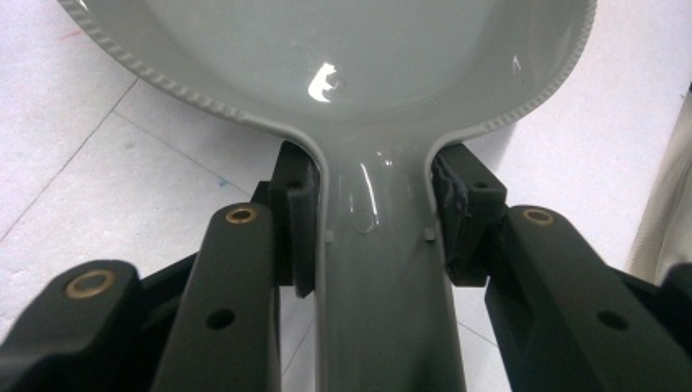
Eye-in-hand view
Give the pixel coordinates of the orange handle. No orange handle in this image.
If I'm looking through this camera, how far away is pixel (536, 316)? 0.063 metres.
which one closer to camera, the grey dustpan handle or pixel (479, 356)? The grey dustpan handle.
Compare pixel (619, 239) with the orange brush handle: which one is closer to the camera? Not in this picture.
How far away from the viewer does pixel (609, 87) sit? 0.160 metres.
